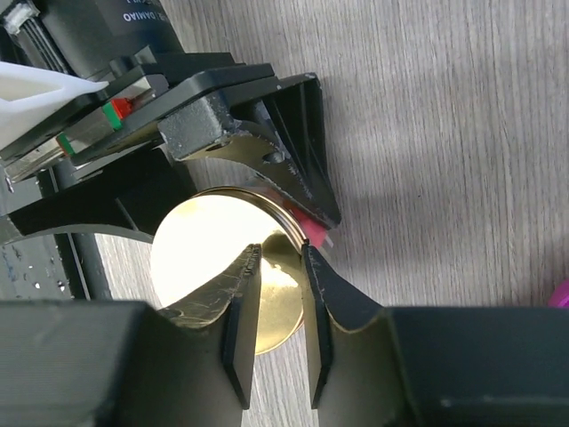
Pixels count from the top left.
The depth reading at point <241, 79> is 4.2 in.
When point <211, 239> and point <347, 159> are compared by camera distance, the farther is point <347, 159>.
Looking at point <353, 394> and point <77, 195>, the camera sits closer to point <353, 394>.
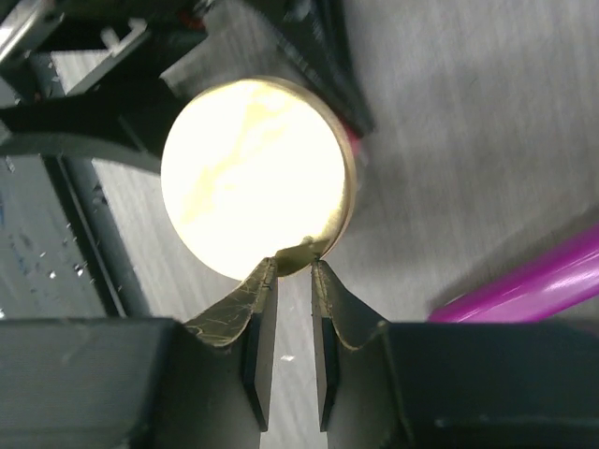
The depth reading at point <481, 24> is 6.6 in.
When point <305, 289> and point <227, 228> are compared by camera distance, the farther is point <305, 289>.
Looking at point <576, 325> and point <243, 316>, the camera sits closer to point <243, 316>.
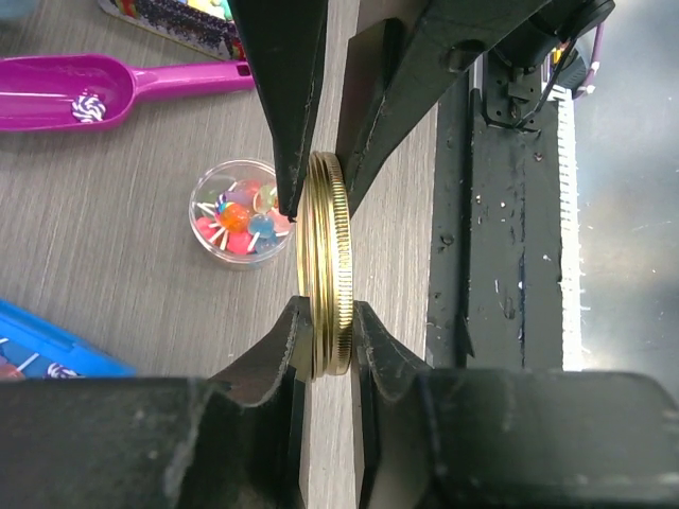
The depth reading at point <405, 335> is 15.3 in.
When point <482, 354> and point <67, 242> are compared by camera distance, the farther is point <482, 354>.
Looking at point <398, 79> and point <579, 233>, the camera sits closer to point <398, 79>.
